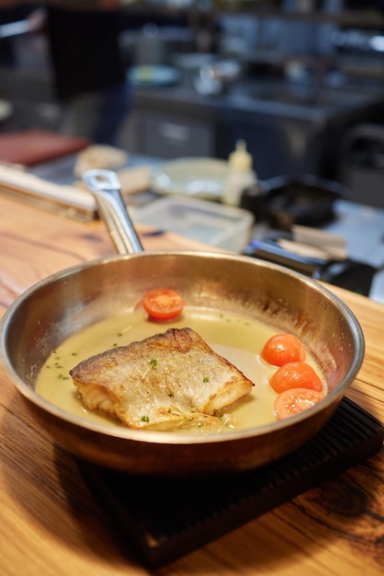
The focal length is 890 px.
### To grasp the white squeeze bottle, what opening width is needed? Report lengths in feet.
approx. 0.2 ft

